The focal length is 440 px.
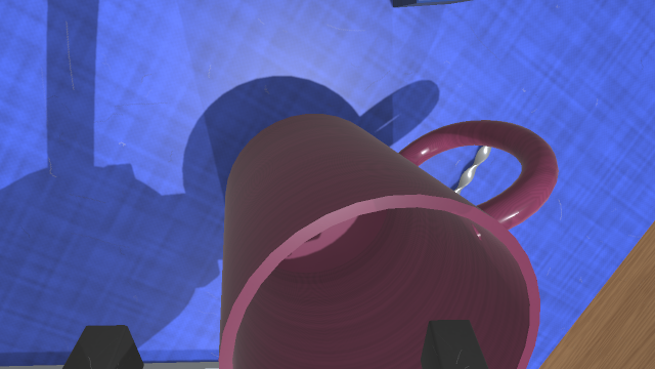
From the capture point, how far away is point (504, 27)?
20.5 centimetres

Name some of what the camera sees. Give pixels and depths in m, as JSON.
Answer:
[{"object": "mug", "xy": [378, 257], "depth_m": 0.207}]

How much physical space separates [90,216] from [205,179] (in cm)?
5.2

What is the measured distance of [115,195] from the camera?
0.192 meters

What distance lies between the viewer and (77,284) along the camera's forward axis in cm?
20.1

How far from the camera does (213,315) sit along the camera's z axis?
22.0cm

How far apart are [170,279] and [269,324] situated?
72mm

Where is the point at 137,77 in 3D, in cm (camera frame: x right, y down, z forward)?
(-7.8, -4.4, 17.9)

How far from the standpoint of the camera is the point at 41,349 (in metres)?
0.207

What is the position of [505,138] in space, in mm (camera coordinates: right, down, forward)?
(61, -16, 149)

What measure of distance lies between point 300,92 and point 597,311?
5.746 ft

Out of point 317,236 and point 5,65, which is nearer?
point 5,65

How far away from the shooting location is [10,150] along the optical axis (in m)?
0.178

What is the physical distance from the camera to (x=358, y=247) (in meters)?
0.220

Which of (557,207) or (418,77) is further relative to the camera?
(557,207)

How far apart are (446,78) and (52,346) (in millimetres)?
226

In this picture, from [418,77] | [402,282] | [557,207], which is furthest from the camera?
[557,207]

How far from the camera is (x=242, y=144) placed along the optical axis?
0.196 m
